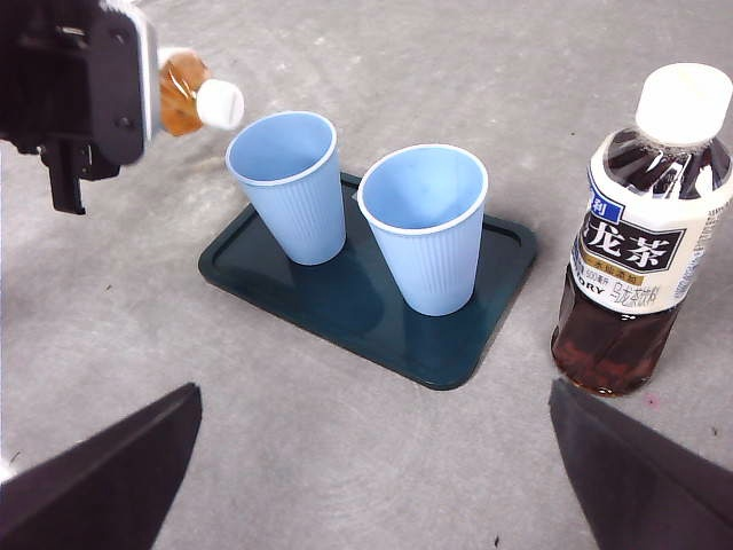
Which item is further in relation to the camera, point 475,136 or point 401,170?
point 475,136

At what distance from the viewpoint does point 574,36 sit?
1.977 feet

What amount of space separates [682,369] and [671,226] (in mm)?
172

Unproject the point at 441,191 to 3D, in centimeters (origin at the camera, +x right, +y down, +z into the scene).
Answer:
(4.8, -6.0, 37.8)

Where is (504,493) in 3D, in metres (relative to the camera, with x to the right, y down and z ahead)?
(0.078, 0.134, 0.315)

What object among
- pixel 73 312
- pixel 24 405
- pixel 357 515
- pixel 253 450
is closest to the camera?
pixel 357 515

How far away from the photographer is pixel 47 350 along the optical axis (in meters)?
0.45

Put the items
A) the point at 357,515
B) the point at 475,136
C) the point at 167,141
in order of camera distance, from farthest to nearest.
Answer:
the point at 167,141 → the point at 475,136 → the point at 357,515

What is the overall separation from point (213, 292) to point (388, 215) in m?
0.18

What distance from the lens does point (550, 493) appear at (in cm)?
31.1

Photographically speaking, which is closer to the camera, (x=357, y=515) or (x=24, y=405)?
(x=357, y=515)

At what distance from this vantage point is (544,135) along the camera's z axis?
0.51m

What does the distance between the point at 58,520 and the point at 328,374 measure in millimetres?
313

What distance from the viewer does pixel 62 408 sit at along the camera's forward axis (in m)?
0.41

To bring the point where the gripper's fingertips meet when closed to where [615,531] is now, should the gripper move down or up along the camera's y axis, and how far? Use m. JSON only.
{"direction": "down", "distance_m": 0.018}

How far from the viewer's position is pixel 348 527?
319 millimetres

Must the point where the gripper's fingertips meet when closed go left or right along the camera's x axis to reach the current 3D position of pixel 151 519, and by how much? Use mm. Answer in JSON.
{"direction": "left", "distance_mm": 45}

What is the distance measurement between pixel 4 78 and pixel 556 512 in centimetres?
36.3

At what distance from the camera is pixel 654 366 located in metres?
0.33

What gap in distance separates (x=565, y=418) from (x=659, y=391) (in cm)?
26.9

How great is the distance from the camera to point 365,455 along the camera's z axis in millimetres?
344

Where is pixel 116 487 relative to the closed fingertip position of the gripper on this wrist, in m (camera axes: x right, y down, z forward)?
(-0.046, 0.007, -0.034)

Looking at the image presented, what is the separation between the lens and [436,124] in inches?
21.64

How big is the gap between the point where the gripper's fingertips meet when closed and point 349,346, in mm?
268

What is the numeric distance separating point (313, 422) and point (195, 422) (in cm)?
25.5

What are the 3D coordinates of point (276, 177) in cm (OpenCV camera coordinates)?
(-8.4, -8.1, 43.5)

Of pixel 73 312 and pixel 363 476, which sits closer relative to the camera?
pixel 363 476
